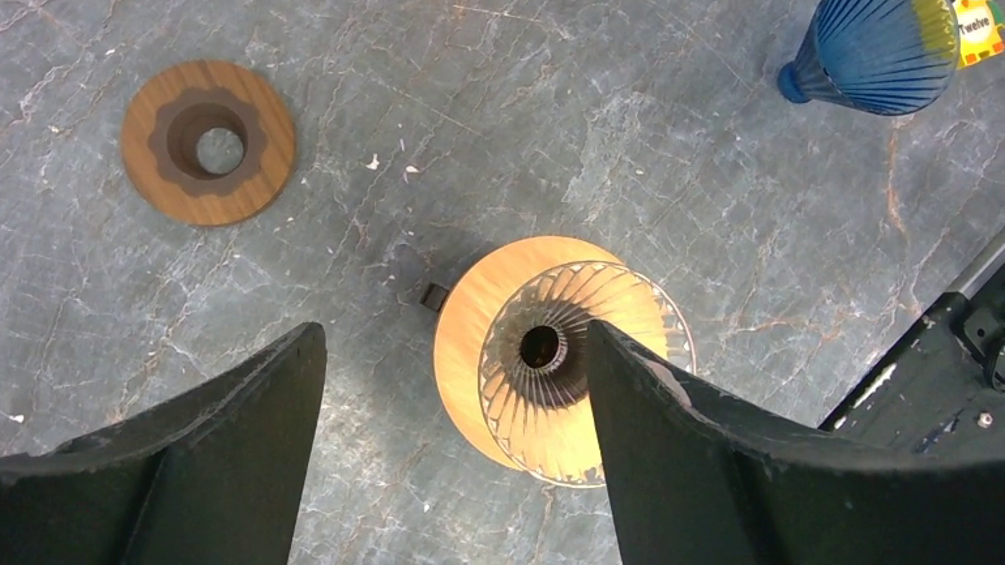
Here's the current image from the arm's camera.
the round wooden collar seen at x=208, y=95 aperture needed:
3.9 inches
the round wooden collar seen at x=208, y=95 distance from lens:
13.2 inches
